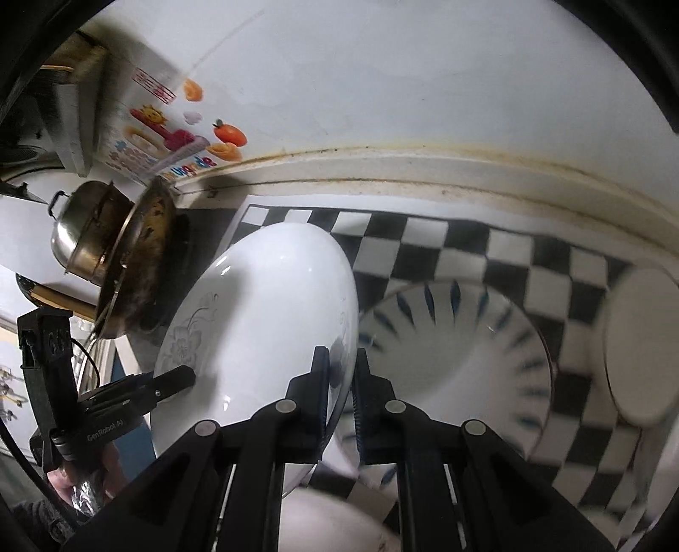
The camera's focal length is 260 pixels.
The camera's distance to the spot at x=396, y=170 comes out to 0.244 m.
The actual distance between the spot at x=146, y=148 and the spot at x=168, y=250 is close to 0.312 m.
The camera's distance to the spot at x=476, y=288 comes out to 0.190 m.
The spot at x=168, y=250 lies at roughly 0.313 m from the camera.
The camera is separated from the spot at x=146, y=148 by 0.390 m.
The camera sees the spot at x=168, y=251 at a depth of 0.313 m.
